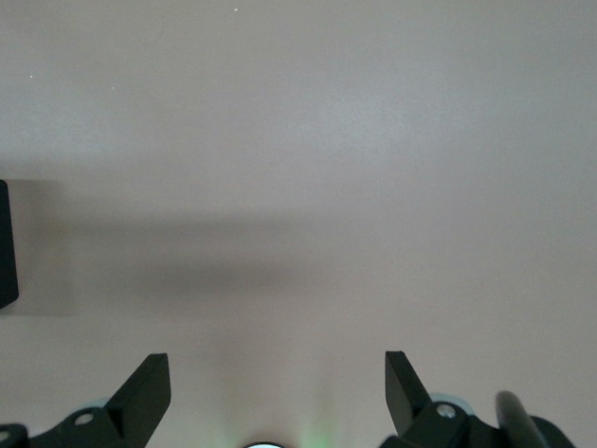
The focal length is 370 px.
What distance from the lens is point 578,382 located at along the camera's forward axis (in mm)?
669

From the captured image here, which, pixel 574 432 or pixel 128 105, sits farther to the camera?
pixel 574 432

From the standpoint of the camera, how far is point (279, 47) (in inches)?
23.36

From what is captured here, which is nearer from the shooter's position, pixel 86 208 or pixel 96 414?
pixel 96 414

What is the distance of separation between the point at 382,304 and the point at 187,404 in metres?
0.43

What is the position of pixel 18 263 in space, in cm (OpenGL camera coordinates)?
(-51.7, -7.3, -67.5)

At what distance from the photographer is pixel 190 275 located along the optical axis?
26.19 inches

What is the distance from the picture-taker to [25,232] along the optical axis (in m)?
0.66

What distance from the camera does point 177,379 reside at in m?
0.70

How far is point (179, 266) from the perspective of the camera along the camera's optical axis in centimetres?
66.3

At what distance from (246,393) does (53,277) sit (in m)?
0.42

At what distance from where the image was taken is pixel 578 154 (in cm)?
60.1

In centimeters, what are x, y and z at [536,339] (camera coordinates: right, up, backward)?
(43.5, -21.1, -65.8)

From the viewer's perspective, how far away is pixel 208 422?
715 mm

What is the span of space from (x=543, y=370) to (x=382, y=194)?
44.9 centimetres

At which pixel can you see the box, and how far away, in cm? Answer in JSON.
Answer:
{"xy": [1, 242], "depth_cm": 63.5}

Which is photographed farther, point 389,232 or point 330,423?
point 330,423

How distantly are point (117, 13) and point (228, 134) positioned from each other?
261mm
